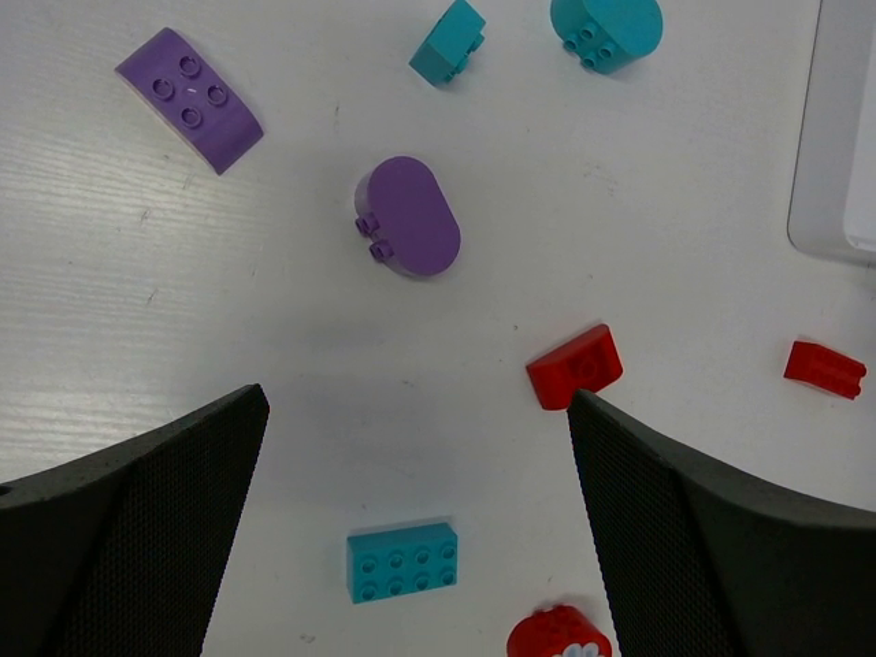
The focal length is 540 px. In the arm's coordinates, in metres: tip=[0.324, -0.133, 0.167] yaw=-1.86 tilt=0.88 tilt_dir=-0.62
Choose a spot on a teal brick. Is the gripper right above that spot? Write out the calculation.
Teal brick: pixel (400, 561)
Going straight down, the gripper lands at: (325, 346)
Gap right in the image ≈ 0.040 m
Gap up in the image ≈ -0.123 m
Image right, in the arm's axes = (cos(yaw), sin(yaw)) = (cos(-1.86), sin(-1.86)) = (-0.285, -0.958)
Image up, in the arm's axes = (-sin(yaw), cos(yaw)) = (0.958, -0.285)
Move = gap right × image right + gap up × image up = 0.040 × (-0.285, -0.958) + (-0.123) × (0.958, -0.285) = (-0.129, -0.003) m
Target = tip + move = (0.324, -0.133) + (-0.129, -0.003) = (0.195, -0.136) m
Distance to move = √((-0.129)² + (-0.003)²) = 0.129 m
Lined up (within 0.02 m)? 0.129 ≥ 0.02, so no
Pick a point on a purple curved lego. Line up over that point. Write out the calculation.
Purple curved lego: pixel (405, 218)
Going straight down, the gripper lands at: (325, 346)
Gap right in the image ≈ 0.035 m
Gap up in the image ≈ 0.067 m
Image right, in the arm's axes = (cos(yaw), sin(yaw)) = (cos(-1.86), sin(-1.86)) = (-0.285, -0.958)
Image up, in the arm's axes = (-sin(yaw), cos(yaw)) = (0.958, -0.285)
Move = gap right × image right + gap up × image up = 0.035 × (-0.285, -0.958) + 0.067 × (0.958, -0.285) = (0.054, -0.053) m
Target = tip + move = (0.324, -0.133) + (0.054, -0.053) = (0.378, -0.186) m
Distance to move = √(0.054² + (-0.053)²) = 0.076 m
Lined up before moving (within 0.02 m)? 0.076 ≥ 0.02, so no
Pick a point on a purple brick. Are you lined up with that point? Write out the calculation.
Purple brick: pixel (178, 82)
Going straight down, the gripper lands at: (325, 346)
Gap right in the image ≈ -0.069 m
Gap up in the image ≈ 0.122 m
Image right, in the arm's axes = (cos(yaw), sin(yaw)) = (cos(-1.86), sin(-1.86)) = (-0.285, -0.958)
Image up, in the arm's axes = (-sin(yaw), cos(yaw)) = (0.958, -0.285)
Move = gap right × image right + gap up × image up = -0.069 × (-0.285, -0.958) + 0.122 × (0.958, -0.285) = (0.137, 0.031) m
Target = tip + move = (0.324, -0.133) + (0.137, 0.031) = (0.461, -0.102) m
Distance to move = √(0.137² + 0.031²) = 0.140 m
Lined up (within 0.02 m)? 0.140 ≥ 0.02, so no
